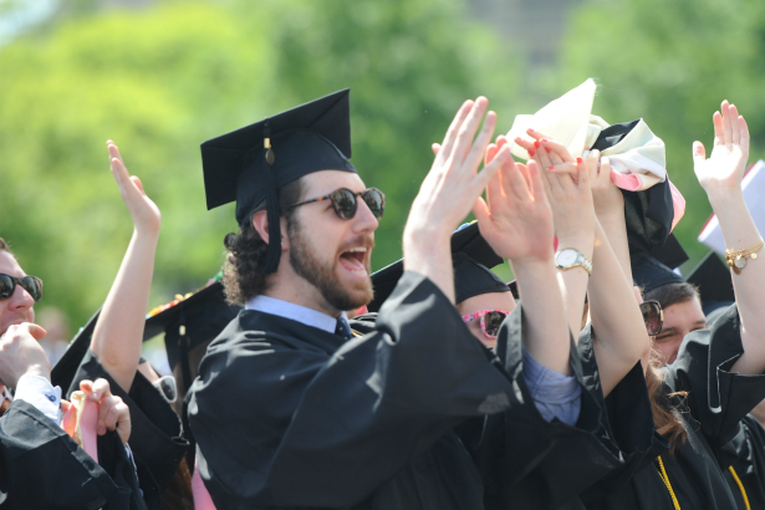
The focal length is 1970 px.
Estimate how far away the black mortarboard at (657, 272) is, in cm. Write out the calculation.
Edges: (633, 280), (684, 280)
Physical size ≈ 20.4 cm
Apparent size = 684 − 633 = 51 px
Distance from the camera = focal length × physical size / apparent size = 1970 × 20.4 / 51 = 788.0 cm
